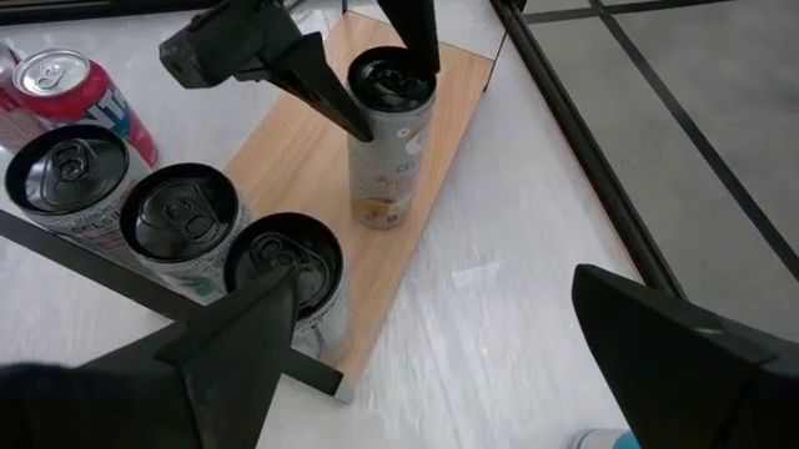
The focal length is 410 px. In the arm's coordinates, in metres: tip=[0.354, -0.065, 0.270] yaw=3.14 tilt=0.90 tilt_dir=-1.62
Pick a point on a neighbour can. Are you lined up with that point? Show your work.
Neighbour can: at (184, 218)
Going straight down, the gripper lands at: (392, 407)
Gap right in the picture: about -0.110 m
Gap up in the picture: about 0.061 m
Picture right, in the arm's axes = (cos(yaw), sin(yaw)) = (cos(3.14), sin(3.14)) = (-1.000, 0.002)
Picture up, in the arm's axes = (-sin(yaw), cos(yaw)) = (-0.002, -1.000)
Move = gap right * picture right + gap up * picture up = -0.110 * (-1.000, 0.002) + 0.061 * (-0.002, -1.000) = (0.110, -0.061) m
Goal = tip + move = (0.354, -0.065) + (0.110, -0.061) = (0.464, -0.126) m
Distance to move = sqrt(0.110^2 + (-0.061)^2) = 0.126 m
Lined up (within 0.02 m)? 0.126 >= 0.02, so no
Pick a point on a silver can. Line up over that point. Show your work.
Silver can: at (76, 170)
Going straight down, the gripper lands at: (392, 407)
Gap right in the picture: about -0.169 m
Gap up in the picture: about 0.086 m
Picture right, in the arm's axes = (cos(yaw), sin(yaw)) = (cos(3.14), sin(3.14)) = (-1.000, 0.002)
Picture up, in the arm's axes = (-sin(yaw), cos(yaw)) = (-0.002, -1.000)
Move = gap right * picture right + gap up * picture up = -0.169 * (-1.000, 0.002) + 0.086 * (-0.002, -1.000) = (0.169, -0.086) m
Goal = tip + move = (0.354, -0.065) + (0.169, -0.086) = (0.523, -0.151) m
Distance to move = sqrt(0.169^2 + (-0.086)^2) = 0.190 m
Lined up before the move (within 0.02 m)? 0.190 >= 0.02, so no
